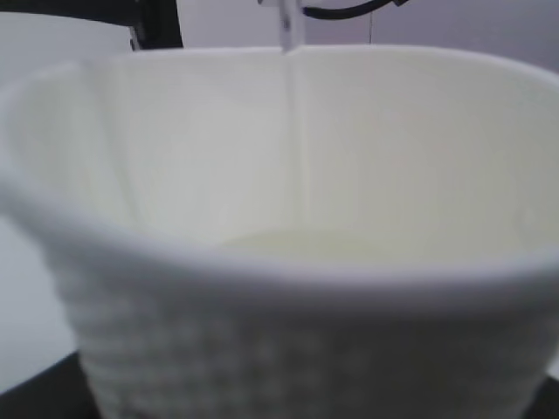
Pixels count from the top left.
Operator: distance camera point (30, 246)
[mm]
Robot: It's about 453 millimetres away.
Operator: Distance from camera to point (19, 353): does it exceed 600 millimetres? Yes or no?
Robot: no
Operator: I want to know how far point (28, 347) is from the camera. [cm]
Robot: About 33.3 centimetres.
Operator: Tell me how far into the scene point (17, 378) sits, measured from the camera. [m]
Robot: It's about 0.308 metres away.
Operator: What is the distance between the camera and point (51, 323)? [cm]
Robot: 35.6 centimetres.
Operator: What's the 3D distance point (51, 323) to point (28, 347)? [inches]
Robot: It comes to 1.0 inches.
